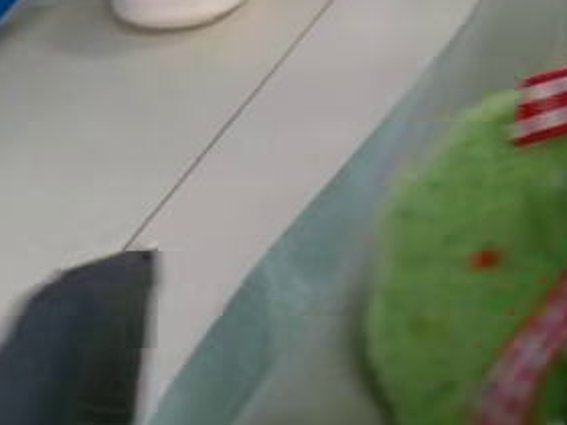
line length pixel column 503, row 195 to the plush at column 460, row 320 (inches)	0.6
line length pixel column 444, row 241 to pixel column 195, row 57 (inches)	15.5
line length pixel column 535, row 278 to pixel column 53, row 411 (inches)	2.2
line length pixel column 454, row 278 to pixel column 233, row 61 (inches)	15.0
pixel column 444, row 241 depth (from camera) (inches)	3.7
